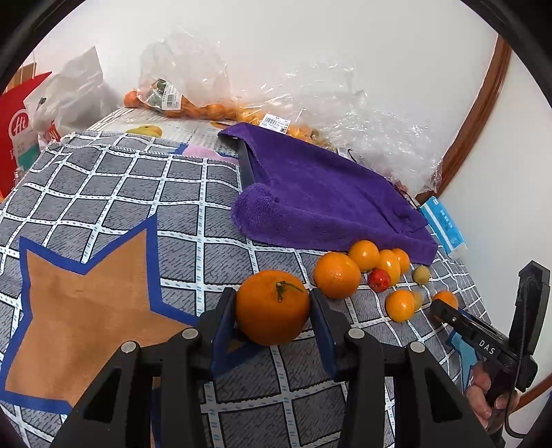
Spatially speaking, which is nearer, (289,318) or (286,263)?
(289,318)

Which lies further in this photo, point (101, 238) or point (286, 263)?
point (286, 263)

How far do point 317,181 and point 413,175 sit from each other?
41.8 centimetres

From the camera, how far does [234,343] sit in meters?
0.111

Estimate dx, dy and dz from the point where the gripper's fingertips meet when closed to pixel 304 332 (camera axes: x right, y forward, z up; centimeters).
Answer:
(2.2, 0.4, -2.8)

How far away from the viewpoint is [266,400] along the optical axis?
9.2cm

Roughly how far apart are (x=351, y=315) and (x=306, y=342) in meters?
0.056

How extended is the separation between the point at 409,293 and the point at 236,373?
0.583ft

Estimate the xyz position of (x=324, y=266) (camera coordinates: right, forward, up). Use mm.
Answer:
(41, 164, -22)

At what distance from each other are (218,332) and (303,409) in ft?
0.249

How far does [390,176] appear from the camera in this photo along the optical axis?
0.446m

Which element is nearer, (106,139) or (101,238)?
(101,238)

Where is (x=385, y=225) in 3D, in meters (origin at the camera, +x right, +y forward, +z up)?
(0.183, 0.310, 0.023)

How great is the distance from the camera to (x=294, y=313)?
0.102m

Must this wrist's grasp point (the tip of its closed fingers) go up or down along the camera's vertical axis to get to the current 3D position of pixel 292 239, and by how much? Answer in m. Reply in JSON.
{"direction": "up", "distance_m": 0.035}

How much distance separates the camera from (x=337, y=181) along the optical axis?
34.7 centimetres

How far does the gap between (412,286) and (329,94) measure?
0.413 meters

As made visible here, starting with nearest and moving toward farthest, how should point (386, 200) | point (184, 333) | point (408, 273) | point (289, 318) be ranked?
point (184, 333)
point (289, 318)
point (408, 273)
point (386, 200)

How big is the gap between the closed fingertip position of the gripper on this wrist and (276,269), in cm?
3.8

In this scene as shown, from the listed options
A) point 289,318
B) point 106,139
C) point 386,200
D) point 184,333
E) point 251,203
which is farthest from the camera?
point 386,200

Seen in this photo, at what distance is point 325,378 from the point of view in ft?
0.369

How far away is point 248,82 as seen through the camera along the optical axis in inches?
14.90

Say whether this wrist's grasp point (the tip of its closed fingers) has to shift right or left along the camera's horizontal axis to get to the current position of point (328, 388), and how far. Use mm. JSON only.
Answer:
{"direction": "right", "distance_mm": 36}

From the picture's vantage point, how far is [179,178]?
19.4cm

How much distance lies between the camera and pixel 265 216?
0.534 ft

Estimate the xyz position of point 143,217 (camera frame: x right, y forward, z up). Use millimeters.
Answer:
(-102, 145, 17)

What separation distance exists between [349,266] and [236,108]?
1.278 feet
